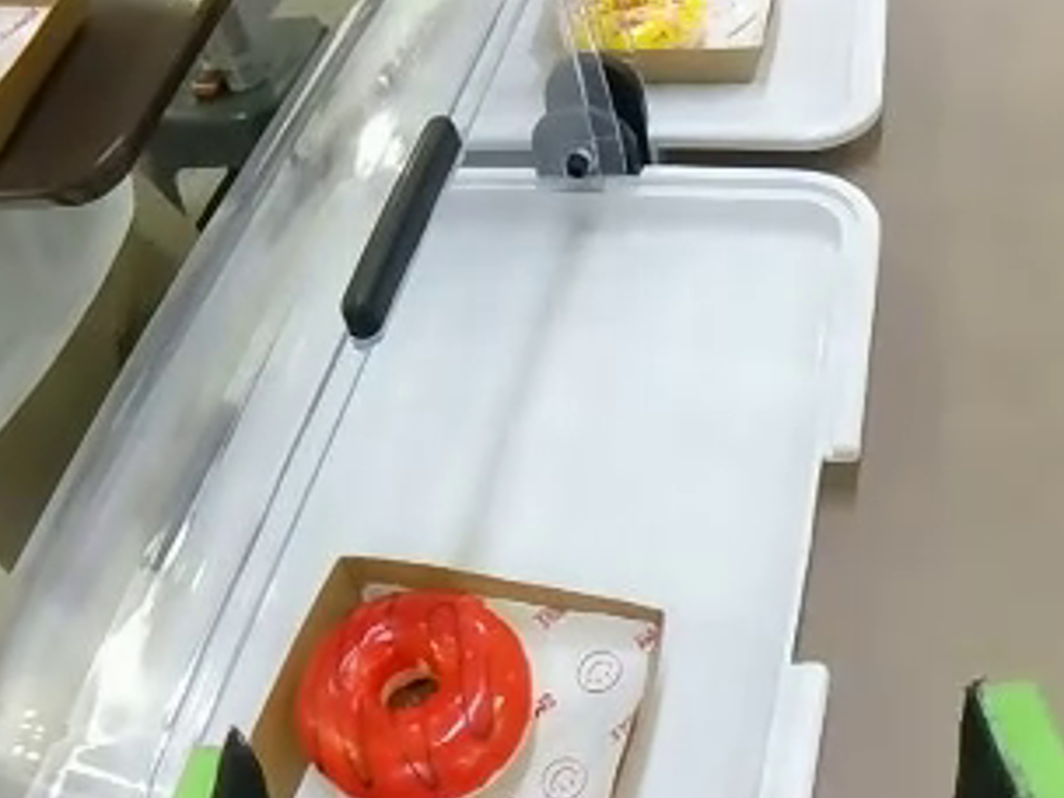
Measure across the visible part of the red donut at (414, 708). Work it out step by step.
Actual size ≈ 9.0 cm
Opposite edges: (299, 701), (530, 701)
Apparent size = 530 - 299 = 231 px
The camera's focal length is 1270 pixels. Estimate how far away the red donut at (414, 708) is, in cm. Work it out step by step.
Distance from the camera = focal length * actual size / apparent size = 1270 * 9.0 / 231 = 49.5 cm
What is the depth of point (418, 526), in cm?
56.4
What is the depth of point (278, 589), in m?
0.555
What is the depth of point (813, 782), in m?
0.433
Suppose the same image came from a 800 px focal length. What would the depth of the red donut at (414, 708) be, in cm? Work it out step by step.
Distance from the camera = focal length * actual size / apparent size = 800 * 9.0 / 231 = 31.2 cm
